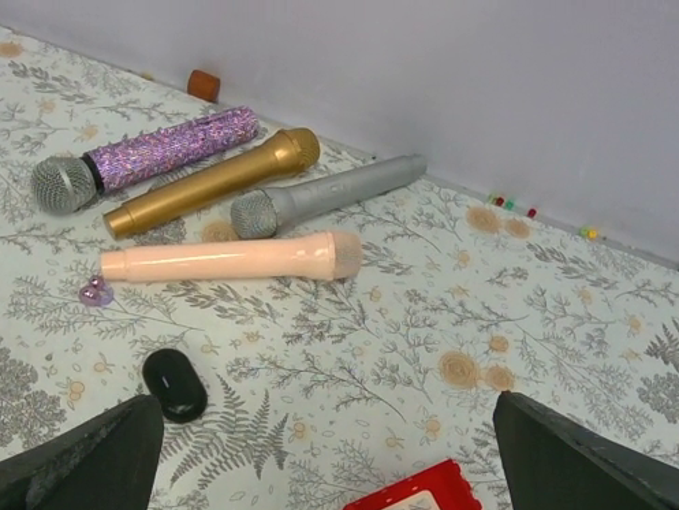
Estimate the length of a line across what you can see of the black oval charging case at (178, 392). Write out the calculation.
Actual size ≈ 6.5 cm
Edge pixels: (155, 351), (193, 419)
Size in the image = sqrt((193 - 155)^2 + (419 - 351)^2) = 78 px
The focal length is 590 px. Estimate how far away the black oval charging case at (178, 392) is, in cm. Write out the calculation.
Distance from the camera = focal length * actual size / size in the image = 590 * 6.5 / 78 = 49.2 cm
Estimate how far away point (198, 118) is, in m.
0.61
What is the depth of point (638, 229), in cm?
68.5
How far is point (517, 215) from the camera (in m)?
0.68
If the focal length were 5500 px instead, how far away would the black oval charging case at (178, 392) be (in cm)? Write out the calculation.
Distance from the camera = focal length * actual size / size in the image = 5500 * 6.5 / 78 = 458.3 cm
